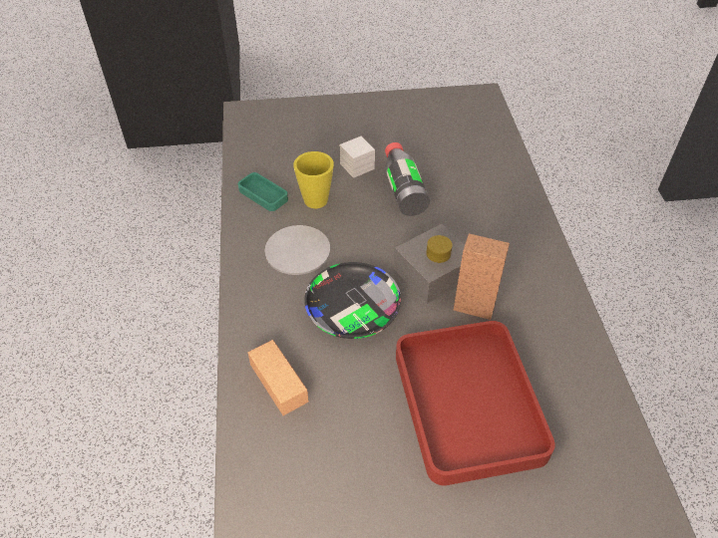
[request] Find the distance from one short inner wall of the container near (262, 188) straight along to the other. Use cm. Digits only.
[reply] 7.7
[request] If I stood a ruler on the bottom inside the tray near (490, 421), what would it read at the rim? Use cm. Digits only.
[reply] 2.3
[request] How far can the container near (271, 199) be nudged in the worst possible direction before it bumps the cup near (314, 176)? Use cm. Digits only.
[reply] 2.3
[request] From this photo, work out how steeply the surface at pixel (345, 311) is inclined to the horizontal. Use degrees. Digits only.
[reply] 0
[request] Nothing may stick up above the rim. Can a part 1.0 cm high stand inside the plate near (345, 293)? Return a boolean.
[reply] True
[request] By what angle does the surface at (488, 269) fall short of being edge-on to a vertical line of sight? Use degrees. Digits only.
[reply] 0
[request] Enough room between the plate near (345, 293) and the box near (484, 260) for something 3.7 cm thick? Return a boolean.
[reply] True
